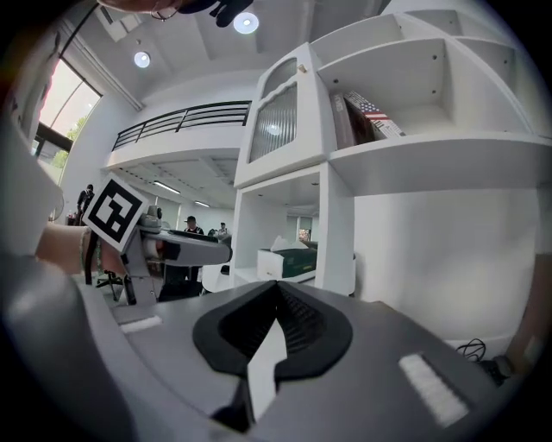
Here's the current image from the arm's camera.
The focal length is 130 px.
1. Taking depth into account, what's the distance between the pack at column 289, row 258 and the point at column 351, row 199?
Roughly 229 mm.
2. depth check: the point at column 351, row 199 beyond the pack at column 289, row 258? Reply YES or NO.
YES
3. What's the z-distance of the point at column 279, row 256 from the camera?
It's about 252 mm away.
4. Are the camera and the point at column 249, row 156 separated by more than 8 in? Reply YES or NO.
YES
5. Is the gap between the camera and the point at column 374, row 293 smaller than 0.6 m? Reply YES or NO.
NO
